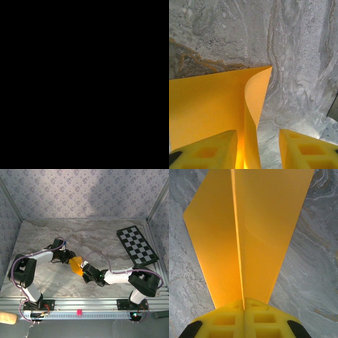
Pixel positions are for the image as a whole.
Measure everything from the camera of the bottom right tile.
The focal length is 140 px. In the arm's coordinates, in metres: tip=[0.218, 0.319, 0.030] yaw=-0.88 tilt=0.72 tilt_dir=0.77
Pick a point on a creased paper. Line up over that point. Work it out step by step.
Creased paper: pixel (260, 221)
Where the gripper would land: (245, 304)
Error right in the picture ≈ 0.014 m
Error up in the picture ≈ 0.066 m
Picture right, in the arm's axes = (cos(yaw), sin(yaw)) = (cos(-0.88), sin(-0.88)) = (0.637, -0.771)
Picture up, in the arm's axes = (-sin(yaw), cos(yaw)) = (0.771, 0.637)
Move = error right × picture right + error up × picture up = 0.014 × (0.637, -0.771) + 0.066 × (0.771, 0.637) = (0.060, 0.031) m
Target = tip + move = (0.218, 0.319) + (0.060, 0.031) = (0.278, 0.350) m
Distance to move = √(0.060² + 0.031²) = 0.068 m
Lined up already (within 0.02 m)? 0.068 ≥ 0.02, so no
